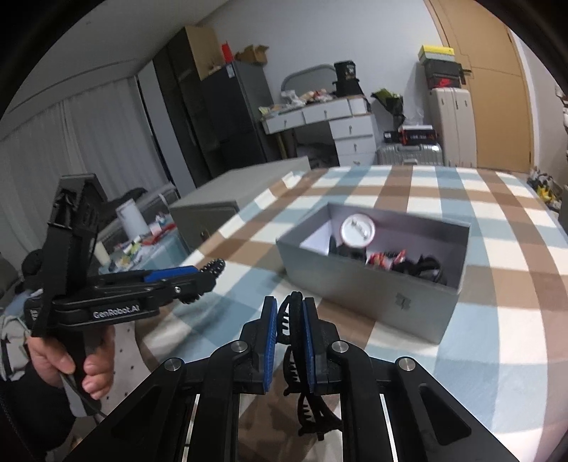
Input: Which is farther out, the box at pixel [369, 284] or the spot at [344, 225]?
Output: spot at [344, 225]
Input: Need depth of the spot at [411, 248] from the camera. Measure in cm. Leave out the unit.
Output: 22.3
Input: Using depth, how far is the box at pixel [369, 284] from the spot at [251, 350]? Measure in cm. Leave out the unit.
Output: 11.7
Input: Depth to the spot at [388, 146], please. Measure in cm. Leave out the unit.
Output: 126.1
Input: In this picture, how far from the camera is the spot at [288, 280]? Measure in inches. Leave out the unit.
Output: 10.7
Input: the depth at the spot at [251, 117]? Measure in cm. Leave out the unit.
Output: 176.3
